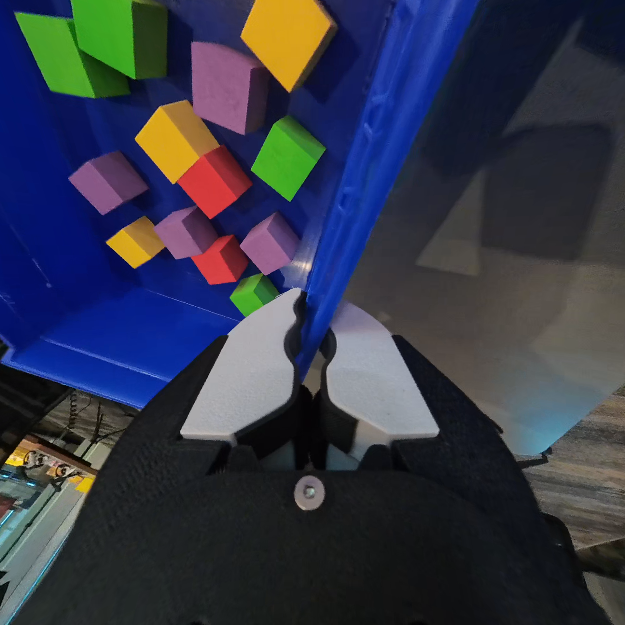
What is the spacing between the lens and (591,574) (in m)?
3.258

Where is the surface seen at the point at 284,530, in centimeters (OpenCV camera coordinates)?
(-0.5, 3.7, 4.5)

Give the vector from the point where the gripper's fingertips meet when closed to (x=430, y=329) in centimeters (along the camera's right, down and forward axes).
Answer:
(9.8, 2.4, 7.3)

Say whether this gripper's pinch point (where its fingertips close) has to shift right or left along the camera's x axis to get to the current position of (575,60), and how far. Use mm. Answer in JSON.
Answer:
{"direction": "right", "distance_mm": 104}

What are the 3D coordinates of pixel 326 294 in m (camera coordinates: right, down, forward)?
(0.005, -0.006, 0.091)

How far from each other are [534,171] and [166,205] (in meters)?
0.217

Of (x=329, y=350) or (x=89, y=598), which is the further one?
(x=329, y=350)

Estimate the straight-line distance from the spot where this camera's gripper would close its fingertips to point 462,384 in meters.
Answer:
0.202

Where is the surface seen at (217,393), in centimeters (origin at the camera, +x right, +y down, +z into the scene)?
(-2.7, 2.3, 7.4)

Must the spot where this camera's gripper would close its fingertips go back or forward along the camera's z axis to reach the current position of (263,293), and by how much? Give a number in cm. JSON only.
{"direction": "forward", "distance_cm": 5.1}

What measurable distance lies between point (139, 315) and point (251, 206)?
14.6 cm

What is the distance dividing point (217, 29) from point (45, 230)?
17.5 centimetres

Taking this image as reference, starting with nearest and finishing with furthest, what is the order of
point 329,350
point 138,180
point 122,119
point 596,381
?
point 329,350 → point 122,119 → point 138,180 → point 596,381

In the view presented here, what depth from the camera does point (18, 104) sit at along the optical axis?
0.474 ft

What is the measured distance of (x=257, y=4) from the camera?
91 mm

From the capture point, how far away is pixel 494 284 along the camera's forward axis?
0.177 metres

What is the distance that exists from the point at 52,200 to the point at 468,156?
0.860ft

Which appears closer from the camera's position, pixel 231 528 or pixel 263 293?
pixel 231 528

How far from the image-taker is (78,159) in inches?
6.83

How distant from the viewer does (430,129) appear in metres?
0.127

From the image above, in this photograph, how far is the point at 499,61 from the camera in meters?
0.107

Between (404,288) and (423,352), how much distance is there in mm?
75

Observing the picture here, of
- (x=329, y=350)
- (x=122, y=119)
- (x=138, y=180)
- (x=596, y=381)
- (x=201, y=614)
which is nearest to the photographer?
(x=201, y=614)

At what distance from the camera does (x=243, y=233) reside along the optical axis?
0.600ft

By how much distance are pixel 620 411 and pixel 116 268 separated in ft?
6.673

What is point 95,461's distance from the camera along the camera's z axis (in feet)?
14.663

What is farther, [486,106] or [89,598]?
[486,106]
